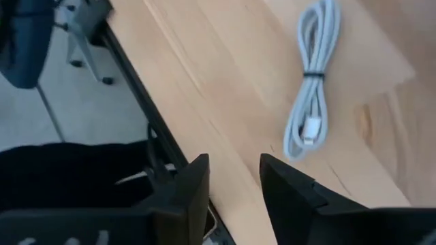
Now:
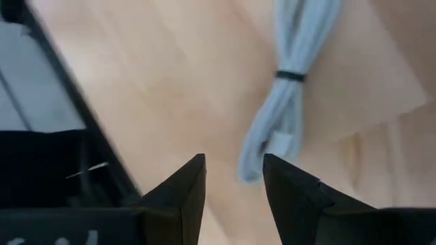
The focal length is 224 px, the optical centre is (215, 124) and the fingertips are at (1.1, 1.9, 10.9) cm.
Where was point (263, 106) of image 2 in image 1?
[297, 99]
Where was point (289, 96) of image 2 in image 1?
[314, 90]
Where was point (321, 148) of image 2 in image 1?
[341, 119]
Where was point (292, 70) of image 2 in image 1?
[314, 71]
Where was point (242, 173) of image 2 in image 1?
[288, 150]
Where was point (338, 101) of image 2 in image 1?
[350, 84]
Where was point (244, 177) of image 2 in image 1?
[289, 153]
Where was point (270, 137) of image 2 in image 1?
[305, 122]
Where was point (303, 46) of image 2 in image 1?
[320, 53]
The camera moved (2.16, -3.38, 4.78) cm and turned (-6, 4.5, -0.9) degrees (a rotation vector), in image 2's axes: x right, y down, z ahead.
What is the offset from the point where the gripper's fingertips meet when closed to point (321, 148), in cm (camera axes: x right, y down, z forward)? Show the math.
In image 1: (341, 119)
Lens distortion: small
With the camera's turn undone = (341, 119) rotated by (6, -4.5, 0.9) degrees = (320, 98)
Shift in y = 98 - 148 = -50 px
Pixels from centre = 98 - 124 = -26 px
Depth = (focal length * move down - pixels from centre * move ahead) / shift = (224 * (-3.38) - (-26) * 4.78) / (-50) = (-757.12 - (-124.28)) / (-50) = -632.84 / (-50) = 12.7 cm
Right of the camera = (x - centre x) * depth / focal length = (321 - 215) * 12.7 / 224 = 6.0 cm
Down from the camera = (y - centre y) * depth / focal length = (148 - 124) * 12.7 / 224 = 1.4 cm
Offset = (right, down, depth) - fingertips = (6.0, 1.4, 12.7) - (1.1, 1.9, 10.9) = (4.9, -0.5, 1.8) cm
Would the fingertips close on that exact spot? no
